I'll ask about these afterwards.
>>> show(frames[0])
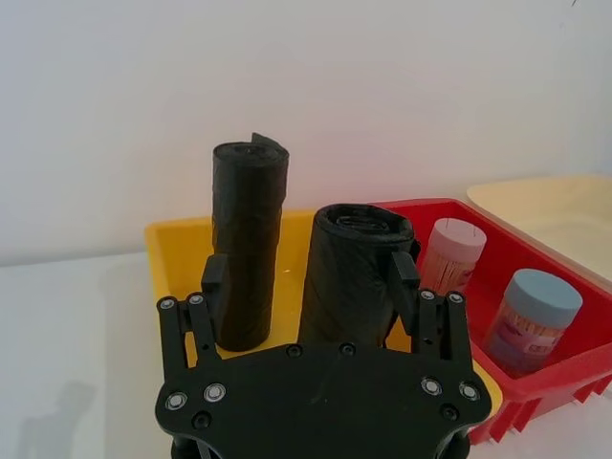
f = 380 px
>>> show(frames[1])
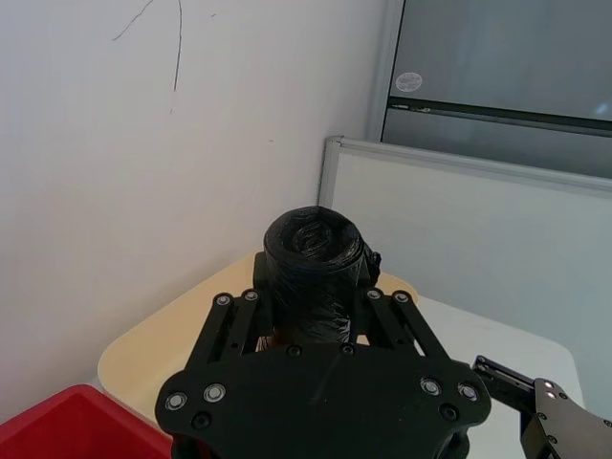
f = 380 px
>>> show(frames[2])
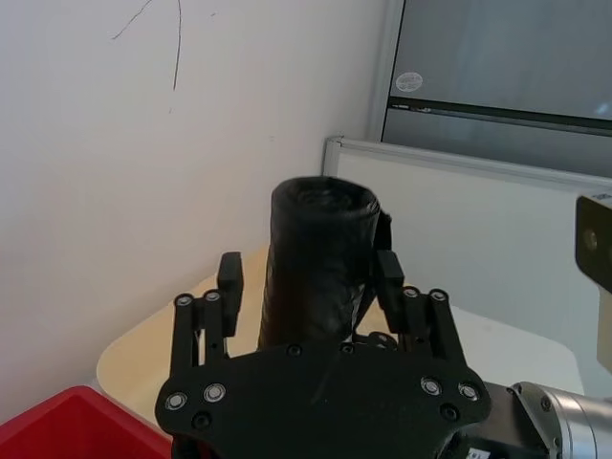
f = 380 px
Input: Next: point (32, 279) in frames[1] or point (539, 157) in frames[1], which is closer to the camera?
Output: point (32, 279) in frames[1]
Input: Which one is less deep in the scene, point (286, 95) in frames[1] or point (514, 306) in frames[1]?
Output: point (286, 95) in frames[1]
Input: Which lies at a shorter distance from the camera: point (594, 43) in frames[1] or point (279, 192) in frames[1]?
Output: point (279, 192) in frames[1]
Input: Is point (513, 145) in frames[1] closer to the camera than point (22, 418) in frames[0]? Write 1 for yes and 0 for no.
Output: 0
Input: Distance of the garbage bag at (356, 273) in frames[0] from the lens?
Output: 0.180 m
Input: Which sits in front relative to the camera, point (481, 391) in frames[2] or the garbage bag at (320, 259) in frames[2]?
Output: point (481, 391) in frames[2]
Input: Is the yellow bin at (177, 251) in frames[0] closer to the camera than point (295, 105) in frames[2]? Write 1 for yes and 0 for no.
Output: 1
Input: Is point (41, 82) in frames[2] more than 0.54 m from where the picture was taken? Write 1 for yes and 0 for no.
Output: 0
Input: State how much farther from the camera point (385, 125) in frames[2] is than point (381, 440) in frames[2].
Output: 0.968 m
